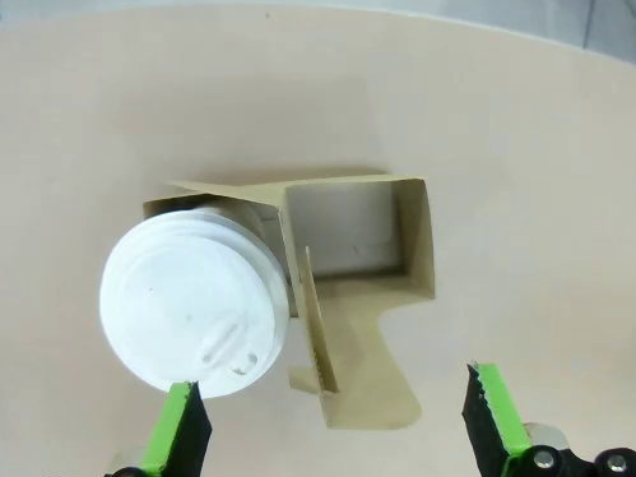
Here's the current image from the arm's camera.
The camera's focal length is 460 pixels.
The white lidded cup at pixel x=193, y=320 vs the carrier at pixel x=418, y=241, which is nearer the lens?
white lidded cup
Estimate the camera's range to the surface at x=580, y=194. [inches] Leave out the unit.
15.3
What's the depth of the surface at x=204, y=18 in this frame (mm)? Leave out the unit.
346
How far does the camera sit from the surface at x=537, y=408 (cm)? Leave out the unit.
41.4
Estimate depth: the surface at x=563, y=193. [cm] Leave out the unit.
38.8
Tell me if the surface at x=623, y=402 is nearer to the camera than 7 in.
no
